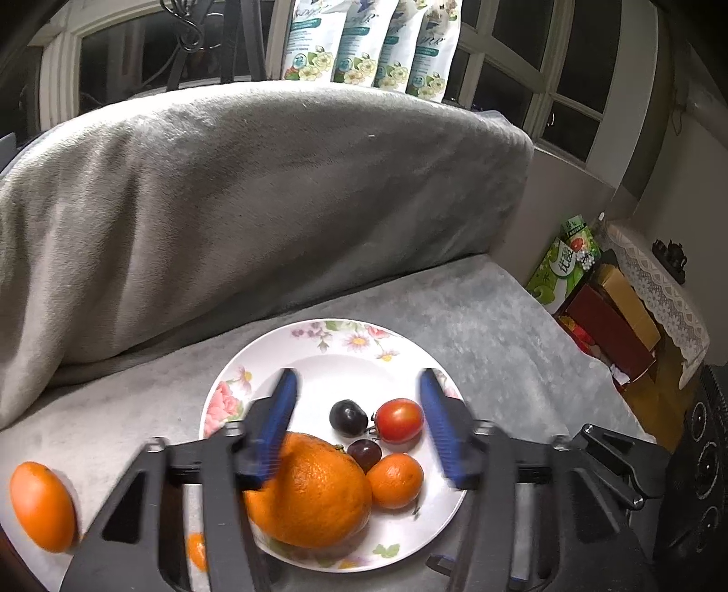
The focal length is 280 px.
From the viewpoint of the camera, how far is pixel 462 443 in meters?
0.08

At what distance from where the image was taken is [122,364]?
180 mm

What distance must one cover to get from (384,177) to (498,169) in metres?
0.17

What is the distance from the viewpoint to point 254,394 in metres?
0.18

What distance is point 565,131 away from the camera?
3.744ft

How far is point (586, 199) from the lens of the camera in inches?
20.44

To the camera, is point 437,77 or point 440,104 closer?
point 440,104

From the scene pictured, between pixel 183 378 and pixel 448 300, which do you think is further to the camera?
pixel 448 300

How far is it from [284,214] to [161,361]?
16.3 cm

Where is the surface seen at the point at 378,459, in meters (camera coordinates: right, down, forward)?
(0.013, 0.101, 0.161)

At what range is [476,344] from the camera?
0.26m

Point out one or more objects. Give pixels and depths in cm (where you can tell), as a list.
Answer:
- plum (347, 415): 17.3 cm
- tangerine (394, 481): 13.3 cm
- orange fruit (41, 506)
- plate (319, 351): 21.1 cm
- tomato (400, 419): 17.0 cm
- grey blanket (477, 309): 29.9 cm

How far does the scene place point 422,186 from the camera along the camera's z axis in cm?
24.1

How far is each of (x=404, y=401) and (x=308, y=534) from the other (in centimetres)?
11.0

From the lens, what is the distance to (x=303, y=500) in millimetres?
95

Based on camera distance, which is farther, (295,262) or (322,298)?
(322,298)

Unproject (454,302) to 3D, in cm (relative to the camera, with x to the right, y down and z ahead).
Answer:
(10.7, 0.0, 30.2)

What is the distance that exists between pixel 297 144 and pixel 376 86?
0.28 m
